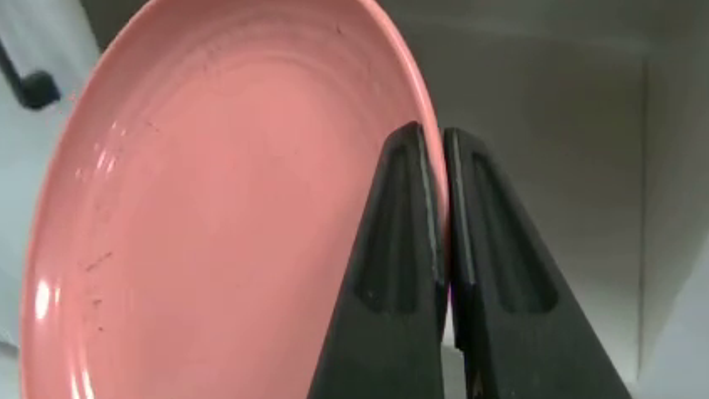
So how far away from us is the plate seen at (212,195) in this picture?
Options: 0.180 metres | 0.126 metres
0.180 metres
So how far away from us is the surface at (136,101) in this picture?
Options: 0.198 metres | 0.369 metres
0.198 metres
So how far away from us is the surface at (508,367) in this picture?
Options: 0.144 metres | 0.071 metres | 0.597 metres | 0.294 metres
0.071 metres
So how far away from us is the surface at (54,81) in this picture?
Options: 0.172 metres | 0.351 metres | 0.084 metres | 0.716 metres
0.351 metres
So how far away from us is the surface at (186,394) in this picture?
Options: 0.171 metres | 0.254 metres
0.171 metres
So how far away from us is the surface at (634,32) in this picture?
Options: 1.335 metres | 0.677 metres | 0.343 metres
0.677 metres
